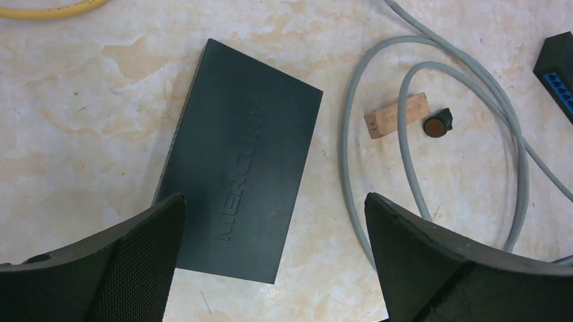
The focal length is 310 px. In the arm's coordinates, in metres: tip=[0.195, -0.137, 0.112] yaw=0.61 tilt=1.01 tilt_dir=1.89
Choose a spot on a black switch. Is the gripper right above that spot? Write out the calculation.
Black switch: at (243, 161)
Spot straight below the gripper: (230, 195)
Gap right in the picture ≈ 0.010 m
Gap up in the picture ≈ 0.025 m
Picture right, in the arm's axes = (cos(yaw), sin(yaw)) = (cos(0.61), sin(0.61)) = (0.820, 0.573)
Picture up, in the arm's axes = (-sin(yaw), cos(yaw)) = (-0.573, 0.820)
Move = gap right × picture right + gap up × picture up = 0.010 × (0.820, 0.573) + 0.025 × (-0.573, 0.820) = (-0.006, 0.026) m
Goal = tip + move = (0.195, -0.137) + (-0.006, 0.026) = (0.189, -0.111) m
Distance to move = √((-0.006)² + 0.026²) = 0.027 m
Lined up (within 0.02 m)? 0.027 ≥ 0.02, so no
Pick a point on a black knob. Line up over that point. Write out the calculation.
Black knob: at (437, 124)
Spot straight below the gripper: (230, 195)
Gap right in the picture ≈ 0.226 m
Gap up in the picture ≈ 0.072 m
Picture right, in the arm's axes = (cos(yaw), sin(yaw)) = (cos(0.61), sin(0.61)) = (0.820, 0.573)
Picture up, in the arm's axes = (-sin(yaw), cos(yaw)) = (-0.573, 0.820)
Move = gap right × picture right + gap up × picture up = 0.226 × (0.820, 0.573) + 0.072 × (-0.573, 0.820) = (0.144, 0.189) m
Goal = tip + move = (0.195, -0.137) + (0.144, 0.189) = (0.339, 0.052) m
Distance to move = √(0.144² + 0.189²) = 0.238 m
Already lined up (within 0.02 m)? 0.238 ≥ 0.02, so no
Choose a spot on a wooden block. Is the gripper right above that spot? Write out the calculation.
Wooden block: at (395, 115)
Spot straight below the gripper: (230, 195)
Gap right in the picture ≈ 0.170 m
Gap up in the picture ≈ 0.077 m
Picture right, in the arm's axes = (cos(yaw), sin(yaw)) = (cos(0.61), sin(0.61)) = (0.820, 0.573)
Picture up, in the arm's axes = (-sin(yaw), cos(yaw)) = (-0.573, 0.820)
Move = gap right × picture right + gap up × picture up = 0.170 × (0.820, 0.573) + 0.077 × (-0.573, 0.820) = (0.095, 0.161) m
Goal = tip + move = (0.195, -0.137) + (0.095, 0.161) = (0.290, 0.024) m
Distance to move = √(0.095² + 0.161²) = 0.187 m
Lined up (within 0.02 m)? 0.187 ≥ 0.02, so no
